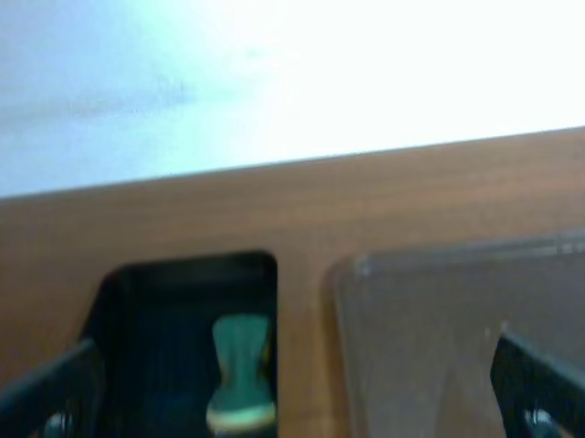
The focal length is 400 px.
From where this photo was taken, how far away is point (561, 190)?
A: 90.0cm B: 26.5cm C: 48.8cm
Answer:
C
Estimate depth: point (14, 55).
A: 50.6cm B: 26.6cm C: 96.5cm
Answer:
A
Depth ordering question: point (129, 57) in front of point (196, 314) relative to the camera?
A: Yes B: No
Answer:
B
Compute the depth of point (551, 310) in camera coordinates.
A: 65.0cm B: 20.7cm C: 36.7cm
Answer:
C
How far do you reckon point (561, 190) is from point (129, 57)?
A: 12.4cm B: 57.5cm C: 26.7cm D: 5.7cm
Answer:
B
does point (461, 250) sit further than 27cm away from the lens
A: Yes B: No
Answer:
A
What depth would a depth sensor at the camera report for point (499, 203)?
A: 48.5cm B: 23.2cm C: 101.2cm
Answer:
A
